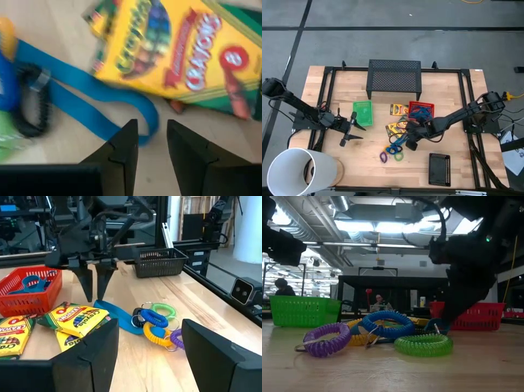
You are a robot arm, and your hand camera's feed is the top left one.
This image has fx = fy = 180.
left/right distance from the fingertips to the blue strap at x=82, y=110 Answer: left by 5 centimeters
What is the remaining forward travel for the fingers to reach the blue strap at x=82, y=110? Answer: roughly 3 centimeters
